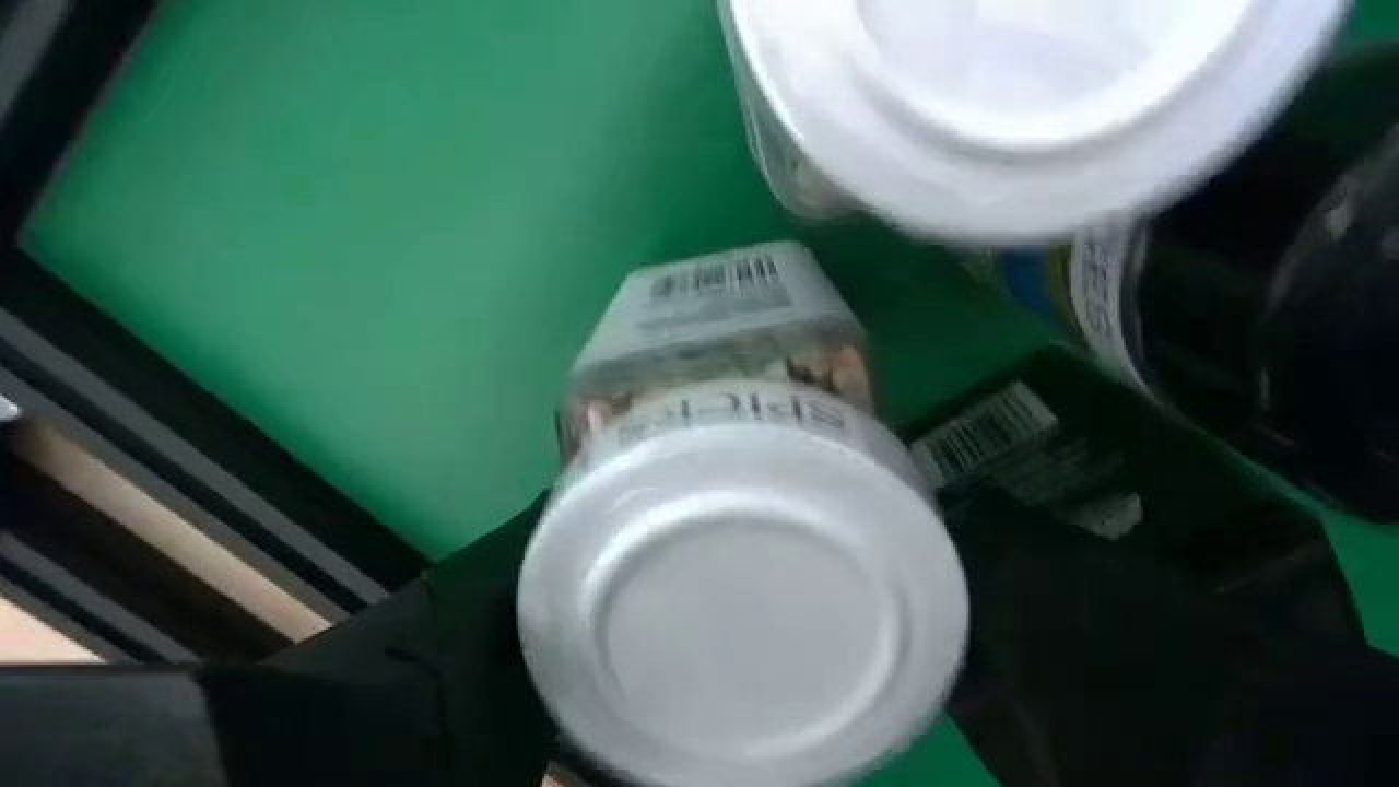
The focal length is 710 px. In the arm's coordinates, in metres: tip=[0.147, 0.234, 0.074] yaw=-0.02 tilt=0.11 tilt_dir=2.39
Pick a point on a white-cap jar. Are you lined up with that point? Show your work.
White-cap jar: pixel (744, 580)
Where the gripper would land: (771, 524)
Error right in the image ≈ -0.002 m
Error up in the image ≈ 0.011 m (as if seen from straight overhead; perspective puts the point's pixel below the landing spot)
Image right, in the arm's axes = (cos(yaw), sin(yaw)) = (cos(-0.02), sin(-0.02)) = (1.000, -0.020)
Image up, in the arm's axes = (-sin(yaw), cos(yaw)) = (0.020, 1.000)
Move = error right × image right + error up × image up = -0.002 × (1.000, -0.020) + 0.011 × (0.020, 1.000) = (-0.002, 0.011) m
Target = tip + move = (0.147, 0.234) + (-0.002, 0.011) = (0.145, 0.245) m
Distance to move = √((-0.002)² + 0.011²) = 0.011 m
Lined up (within 0.02 m)? 0.011 < 0.02, so yes
